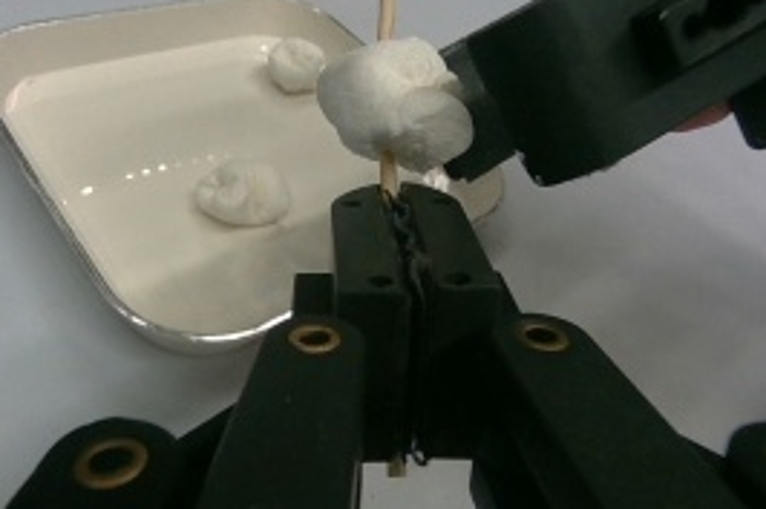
If you walked around to the far side and faced the camera, would the white blob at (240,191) be on your right or left relative to the marshmallow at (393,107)?
Answer:
right
If the white blob is pushed straight away from the marshmallow, which way does the white blob slide in the image, left or right?
Answer:
left
If an ultrasonic sensor beside the lens pinged both, which echo would return first: the white blob or the marshmallow?
Answer:
the marshmallow
Of the left or right border of the picture, which does the tray at (133,96) sit nearer to?
Answer:
left
Towing the marshmallow and the white blob away from the lens together, is the marshmallow the trailing one?
Answer:
yes
